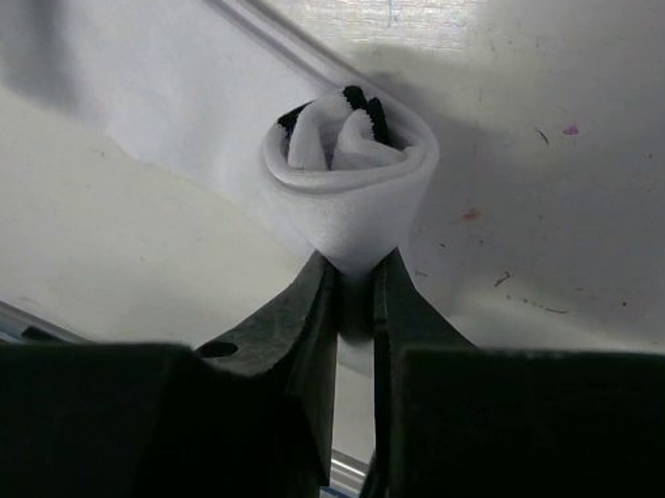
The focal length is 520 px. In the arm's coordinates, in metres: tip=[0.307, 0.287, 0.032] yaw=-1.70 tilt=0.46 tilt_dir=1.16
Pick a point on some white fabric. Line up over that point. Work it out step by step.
White fabric: at (101, 26)
Where the gripper would land: (390, 208)
Error right in the picture ≈ -0.084 m
Error up in the picture ≈ 0.052 m
Picture right, in the arm's axes = (cos(yaw), sin(yaw)) = (cos(-1.70), sin(-1.70)) = (-0.129, -0.992)
Picture up, in the arm's axes = (-sin(yaw), cos(yaw)) = (0.992, -0.129)
Move = error right · picture right + error up · picture up = -0.084 · (-0.129, -0.992) + 0.052 · (0.992, -0.129) = (0.062, 0.077) m
New position = tip + move = (0.307, 0.287) + (0.062, 0.077) = (0.369, 0.364) m
Length of the move = √(0.062² + 0.077²) = 0.099 m
Already lined up (within 0.02 m)? 0.099 ≥ 0.02, so no
